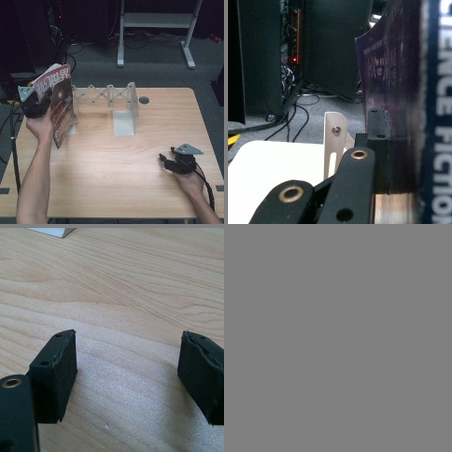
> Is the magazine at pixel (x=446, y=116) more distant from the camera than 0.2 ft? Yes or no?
No
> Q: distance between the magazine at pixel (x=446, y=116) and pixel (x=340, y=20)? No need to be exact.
5 ft
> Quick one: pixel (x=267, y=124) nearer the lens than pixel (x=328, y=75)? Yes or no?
Yes
